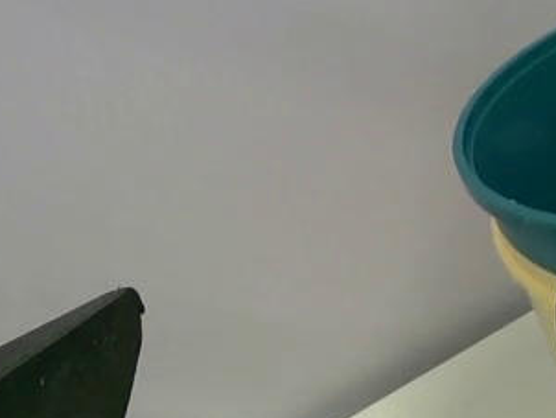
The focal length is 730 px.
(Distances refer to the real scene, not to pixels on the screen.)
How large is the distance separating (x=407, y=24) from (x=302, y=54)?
85 mm

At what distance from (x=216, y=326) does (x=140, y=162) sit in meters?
0.155

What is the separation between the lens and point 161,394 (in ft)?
2.085

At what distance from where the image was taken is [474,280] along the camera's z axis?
2.132 ft

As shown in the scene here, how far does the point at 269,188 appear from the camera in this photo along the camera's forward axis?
583 mm

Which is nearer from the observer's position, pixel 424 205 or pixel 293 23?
pixel 293 23

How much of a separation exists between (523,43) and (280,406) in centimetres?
38.0

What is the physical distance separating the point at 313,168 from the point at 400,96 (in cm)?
9.0

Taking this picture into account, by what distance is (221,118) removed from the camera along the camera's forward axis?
0.554 m

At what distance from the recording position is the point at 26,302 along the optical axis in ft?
1.906

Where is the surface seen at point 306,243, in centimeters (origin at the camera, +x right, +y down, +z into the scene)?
(2.5, 2.9, 60.7)

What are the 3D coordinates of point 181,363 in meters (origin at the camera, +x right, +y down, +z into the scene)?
(-0.080, 0.130, 0.628)

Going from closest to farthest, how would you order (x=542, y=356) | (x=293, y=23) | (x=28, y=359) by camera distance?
(x=28, y=359), (x=293, y=23), (x=542, y=356)

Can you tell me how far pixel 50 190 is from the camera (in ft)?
1.807

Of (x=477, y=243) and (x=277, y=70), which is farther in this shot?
(x=477, y=243)

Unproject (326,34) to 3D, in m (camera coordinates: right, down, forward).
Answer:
(0.037, -0.131, 0.545)

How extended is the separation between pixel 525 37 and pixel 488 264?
20.4 centimetres

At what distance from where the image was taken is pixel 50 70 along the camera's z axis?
0.516 meters

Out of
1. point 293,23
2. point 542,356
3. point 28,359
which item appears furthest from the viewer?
point 542,356

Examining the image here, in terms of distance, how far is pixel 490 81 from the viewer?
40.3 centimetres

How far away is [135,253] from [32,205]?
0.271 feet

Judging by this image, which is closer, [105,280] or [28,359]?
[28,359]

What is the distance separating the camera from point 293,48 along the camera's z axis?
1.785ft
